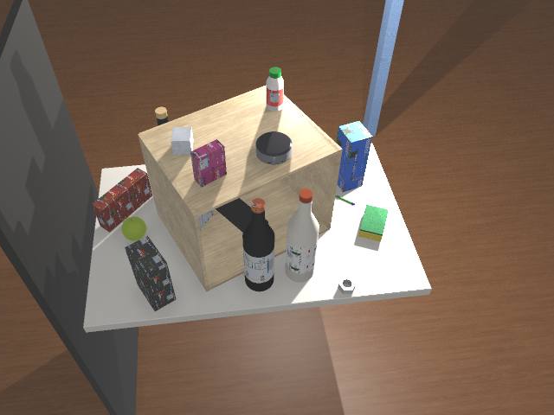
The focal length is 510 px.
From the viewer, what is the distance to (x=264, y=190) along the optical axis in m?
1.537

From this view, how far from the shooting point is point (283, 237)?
142.1cm

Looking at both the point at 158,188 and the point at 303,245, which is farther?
the point at 158,188

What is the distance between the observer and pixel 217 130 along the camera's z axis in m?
1.265

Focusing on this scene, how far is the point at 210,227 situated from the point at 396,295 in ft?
1.756

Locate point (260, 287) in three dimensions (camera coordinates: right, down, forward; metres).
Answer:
(-0.041, 0.204, 1.299)

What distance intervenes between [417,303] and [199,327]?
3.191 feet

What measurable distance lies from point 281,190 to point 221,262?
1.027 feet

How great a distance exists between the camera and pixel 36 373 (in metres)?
2.041

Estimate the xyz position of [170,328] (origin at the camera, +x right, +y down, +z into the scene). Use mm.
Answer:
(-465, 529, 2190)

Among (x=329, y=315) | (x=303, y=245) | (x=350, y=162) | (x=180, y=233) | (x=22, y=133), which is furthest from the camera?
(x=329, y=315)

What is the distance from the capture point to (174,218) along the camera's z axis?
128.1 centimetres

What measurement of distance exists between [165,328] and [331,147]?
1324mm

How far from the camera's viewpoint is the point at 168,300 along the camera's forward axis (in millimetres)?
1271

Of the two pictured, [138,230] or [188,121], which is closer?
[188,121]

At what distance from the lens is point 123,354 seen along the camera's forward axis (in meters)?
1.838

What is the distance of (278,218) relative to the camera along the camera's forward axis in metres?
1.466

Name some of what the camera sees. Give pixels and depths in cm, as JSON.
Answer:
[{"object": "can", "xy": [273, 148], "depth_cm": 117.1}, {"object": "bottle", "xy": [259, 249], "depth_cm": 117.6}, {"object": "block", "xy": [182, 140], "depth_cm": 117.3}]
